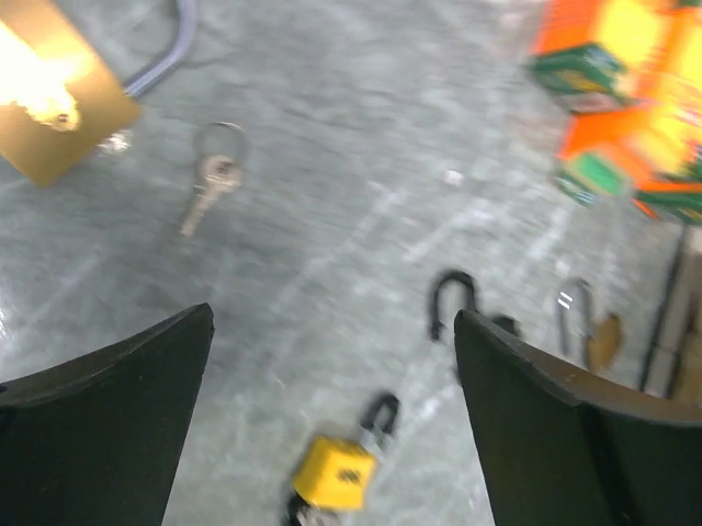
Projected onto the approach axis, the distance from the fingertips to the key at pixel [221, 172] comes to 90 millimetres.
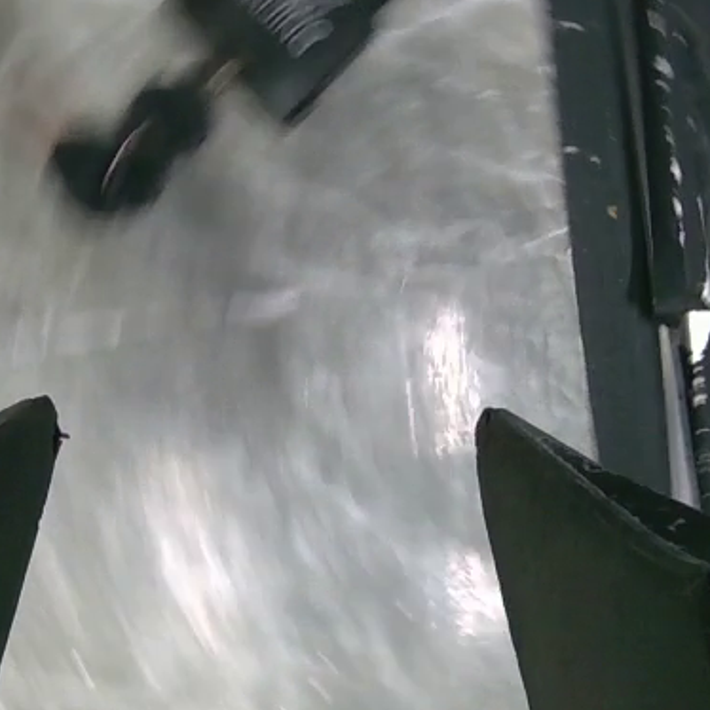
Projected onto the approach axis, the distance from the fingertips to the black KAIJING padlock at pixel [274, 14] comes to 147 millimetres.
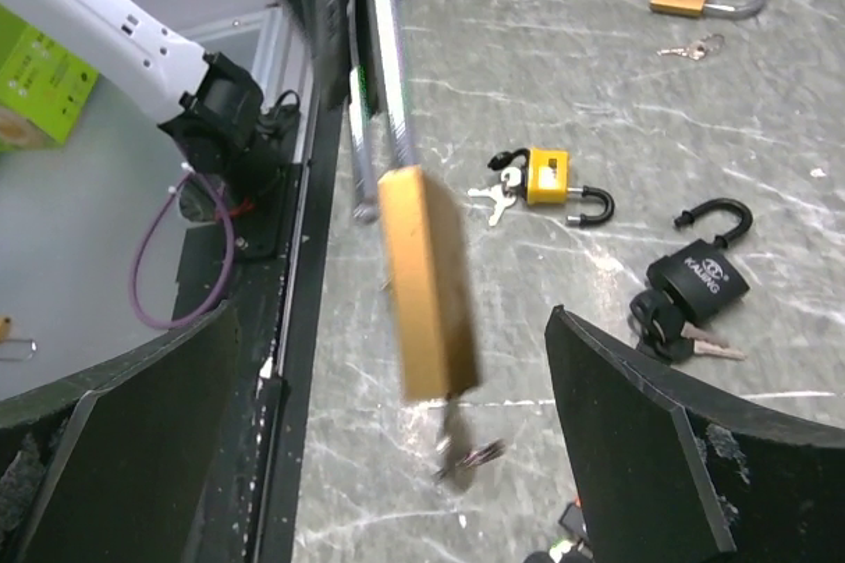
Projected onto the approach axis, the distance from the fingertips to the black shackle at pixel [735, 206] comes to 236 millimetres.
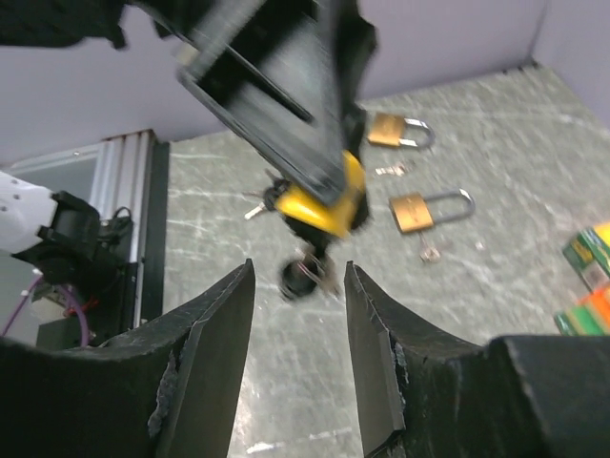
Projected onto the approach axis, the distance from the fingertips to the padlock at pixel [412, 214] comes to 267 millimetres.
